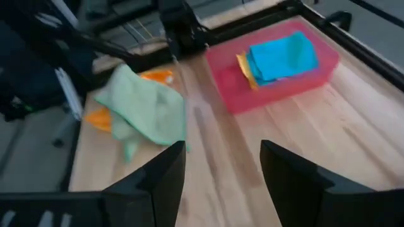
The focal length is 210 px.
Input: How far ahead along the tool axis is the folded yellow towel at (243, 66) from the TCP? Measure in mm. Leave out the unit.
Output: 438
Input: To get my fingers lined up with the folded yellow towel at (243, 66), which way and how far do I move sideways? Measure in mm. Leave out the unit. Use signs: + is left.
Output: -83
